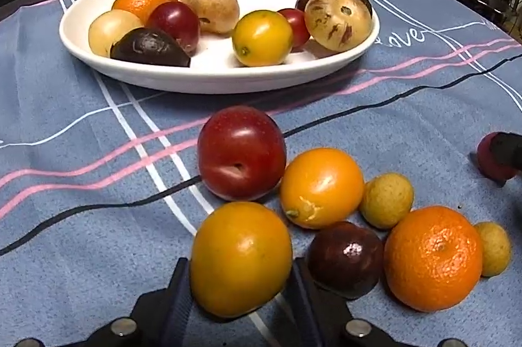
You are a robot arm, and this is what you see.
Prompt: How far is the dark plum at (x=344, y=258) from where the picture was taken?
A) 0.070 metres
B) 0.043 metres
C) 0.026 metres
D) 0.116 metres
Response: D)

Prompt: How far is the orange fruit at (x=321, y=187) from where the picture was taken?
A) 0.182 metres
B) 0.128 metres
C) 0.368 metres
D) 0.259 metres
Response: B)

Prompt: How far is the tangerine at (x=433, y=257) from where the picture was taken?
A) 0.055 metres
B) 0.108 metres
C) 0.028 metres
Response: B)

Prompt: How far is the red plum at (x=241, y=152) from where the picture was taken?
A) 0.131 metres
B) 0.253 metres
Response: A)

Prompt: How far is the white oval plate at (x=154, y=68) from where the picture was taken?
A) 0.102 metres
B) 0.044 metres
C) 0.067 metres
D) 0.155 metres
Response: D)

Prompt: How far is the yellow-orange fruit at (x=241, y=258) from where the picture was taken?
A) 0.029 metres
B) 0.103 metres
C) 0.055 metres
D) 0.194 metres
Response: B)

